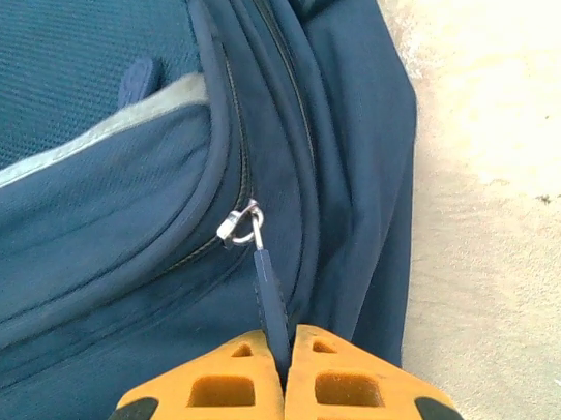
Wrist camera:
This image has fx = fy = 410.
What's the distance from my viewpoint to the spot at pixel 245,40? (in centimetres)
12.1 centimetres

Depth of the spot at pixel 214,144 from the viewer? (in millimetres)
95 millimetres

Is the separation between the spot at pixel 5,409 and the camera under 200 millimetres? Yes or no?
yes

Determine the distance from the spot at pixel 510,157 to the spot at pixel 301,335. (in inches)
5.5 inches

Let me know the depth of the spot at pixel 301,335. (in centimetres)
8.8 centimetres

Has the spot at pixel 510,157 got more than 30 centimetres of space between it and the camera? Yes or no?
no

